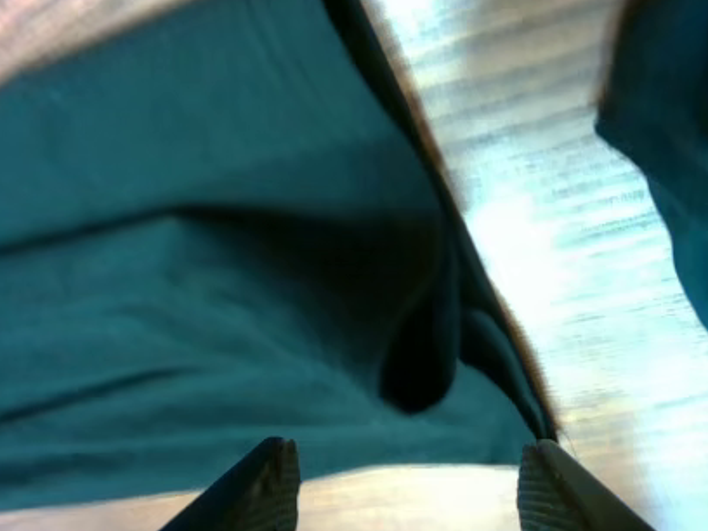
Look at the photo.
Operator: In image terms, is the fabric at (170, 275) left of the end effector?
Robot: Yes.
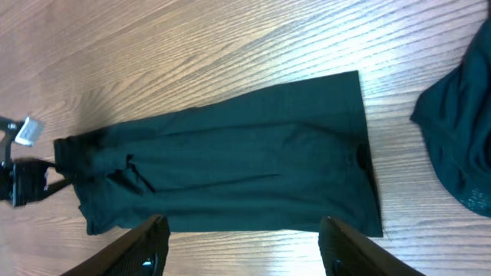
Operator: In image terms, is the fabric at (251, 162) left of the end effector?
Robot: No.
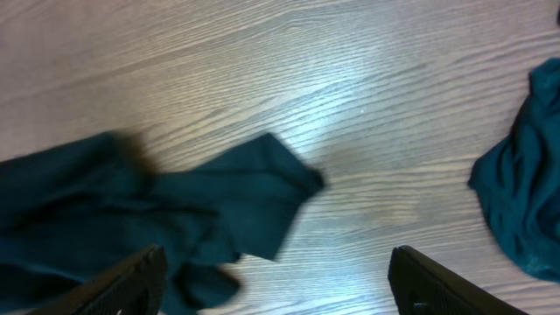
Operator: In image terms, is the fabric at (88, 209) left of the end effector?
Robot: Yes.
